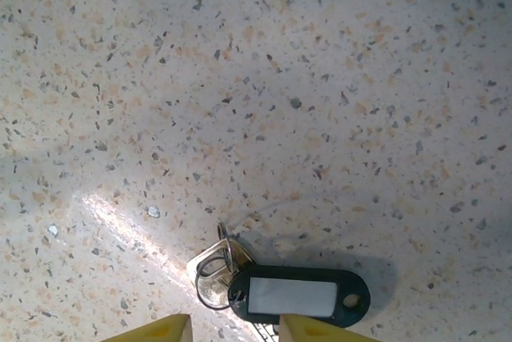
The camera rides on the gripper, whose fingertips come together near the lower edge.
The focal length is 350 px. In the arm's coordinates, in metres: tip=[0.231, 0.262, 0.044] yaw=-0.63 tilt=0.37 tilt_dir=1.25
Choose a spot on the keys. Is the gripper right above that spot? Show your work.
Keys: pixel (295, 295)
Spot straight below the gripper: (244, 293)
Offset right in the image ≈ 0.018 m
Offset up in the image ≈ -0.001 m
Image right, in the arm's axes = (cos(yaw), sin(yaw)) = (cos(-0.63), sin(-0.63)) = (0.808, -0.589)
Image up, in the arm's axes = (-sin(yaw), cos(yaw)) = (0.589, 0.808)
Move = offset right * image right + offset up * image up = 0.018 * (0.808, -0.589) + (-0.001) * (0.589, 0.808) = (0.014, -0.011) m
Target = tip + move = (0.231, 0.262) + (0.014, -0.011) = (0.245, 0.251) m
Length of the move = sqrt(0.014^2 + (-0.011)^2) = 0.018 m
Lined up (within 0.02 m)? 0.018 < 0.02, so yes
